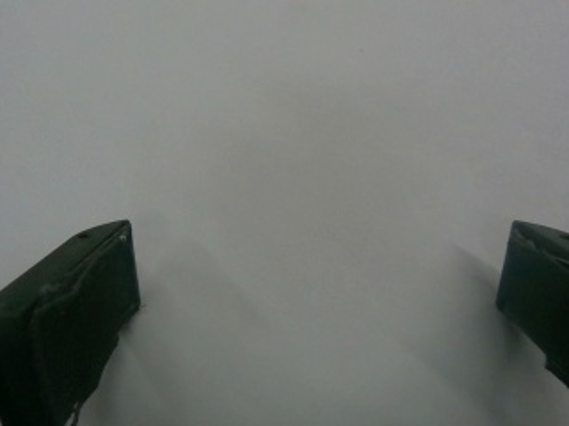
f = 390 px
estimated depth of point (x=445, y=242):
4.6 inches
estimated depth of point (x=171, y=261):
4.5 inches
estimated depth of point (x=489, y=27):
5.7 inches
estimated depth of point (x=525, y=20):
5.8 inches
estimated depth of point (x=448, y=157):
5.0 inches
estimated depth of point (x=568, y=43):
5.7 inches
